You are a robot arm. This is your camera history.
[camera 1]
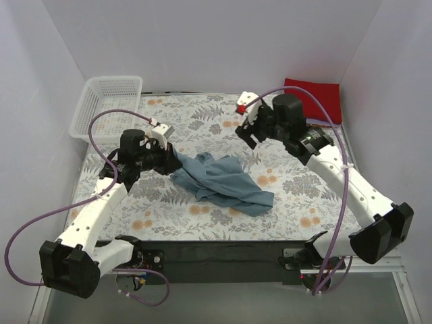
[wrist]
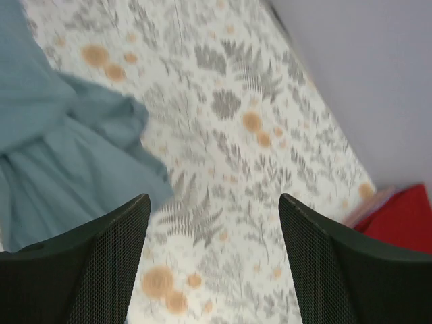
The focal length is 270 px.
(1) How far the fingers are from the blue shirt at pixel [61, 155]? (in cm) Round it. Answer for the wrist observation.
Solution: 22 centimetres
